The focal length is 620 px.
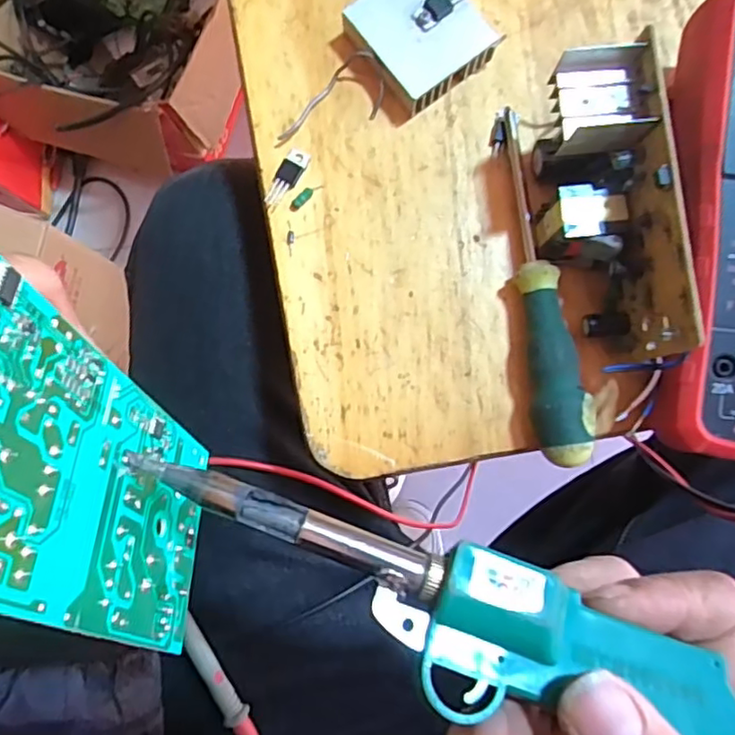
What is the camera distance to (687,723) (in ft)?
0.55

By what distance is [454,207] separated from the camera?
28.2 cm

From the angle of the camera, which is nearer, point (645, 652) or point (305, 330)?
point (645, 652)

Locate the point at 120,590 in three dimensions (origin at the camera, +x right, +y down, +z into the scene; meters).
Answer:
(-0.070, 0.064, 0.177)

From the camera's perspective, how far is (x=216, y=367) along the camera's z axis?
31.9 cm

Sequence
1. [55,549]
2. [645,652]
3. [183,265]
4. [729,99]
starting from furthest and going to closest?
[183,265] → [729,99] → [645,652] → [55,549]

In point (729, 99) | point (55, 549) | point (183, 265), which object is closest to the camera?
point (55, 549)

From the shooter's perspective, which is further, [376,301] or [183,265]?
[183,265]

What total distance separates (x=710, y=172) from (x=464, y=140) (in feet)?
0.34

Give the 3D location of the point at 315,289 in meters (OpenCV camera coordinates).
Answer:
(-0.024, -0.035, 0.280)

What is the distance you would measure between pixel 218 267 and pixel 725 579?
255mm

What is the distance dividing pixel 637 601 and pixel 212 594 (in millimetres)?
223

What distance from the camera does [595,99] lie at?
23.3 cm

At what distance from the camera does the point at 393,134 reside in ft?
0.94

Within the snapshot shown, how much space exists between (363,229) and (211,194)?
97 mm

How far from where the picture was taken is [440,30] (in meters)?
0.27

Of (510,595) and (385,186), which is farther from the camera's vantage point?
(385,186)

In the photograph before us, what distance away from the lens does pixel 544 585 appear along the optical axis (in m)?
0.17

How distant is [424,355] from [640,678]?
0.15 m

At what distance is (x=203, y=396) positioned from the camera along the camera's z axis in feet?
1.04

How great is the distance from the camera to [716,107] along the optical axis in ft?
0.76

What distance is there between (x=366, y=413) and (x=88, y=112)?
0.59 meters

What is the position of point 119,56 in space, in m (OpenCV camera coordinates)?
(-0.327, -0.411, 0.819)
